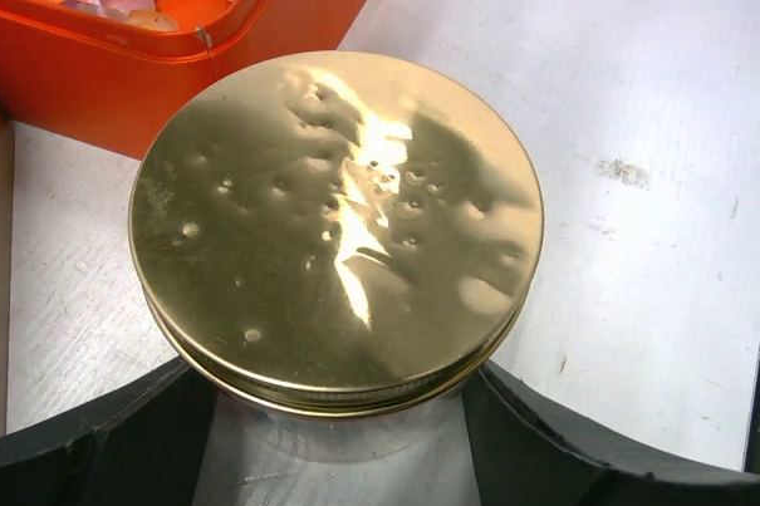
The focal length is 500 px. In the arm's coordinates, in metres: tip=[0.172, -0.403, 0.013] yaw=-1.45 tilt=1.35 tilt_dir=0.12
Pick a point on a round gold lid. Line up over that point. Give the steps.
Round gold lid: pixel (337, 207)
Going straight down, the gripper lands at: (339, 363)
Offset right in the image ≈ 0.001 m
Offset up in the image ≈ 0.008 m
Image right, in the arm's axes = (cos(yaw), sin(yaw)) = (cos(-1.45), sin(-1.45)) = (0.121, -0.993)
Image up, in the arm's axes = (-sin(yaw), cos(yaw)) = (0.993, 0.121)
Move = offset right × image right + offset up × image up = 0.001 × (0.121, -0.993) + 0.008 × (0.993, 0.121) = (0.008, 0.000) m
New position = tip + move = (0.172, -0.403) + (0.008, 0.000) = (0.180, -0.403) m
Distance to move = √(0.008² + 0.000²) = 0.008 m
Lined up before the move (within 0.02 m)? 0.008 < 0.02, so yes
